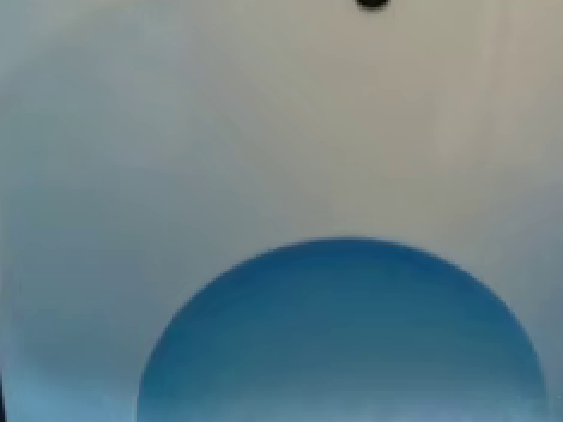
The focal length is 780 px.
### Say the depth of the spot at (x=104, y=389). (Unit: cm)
7.6 cm

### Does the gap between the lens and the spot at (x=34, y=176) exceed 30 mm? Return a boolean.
true

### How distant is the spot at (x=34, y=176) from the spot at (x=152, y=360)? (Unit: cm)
2.0 cm

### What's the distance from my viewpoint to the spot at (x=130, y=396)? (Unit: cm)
7.6 cm

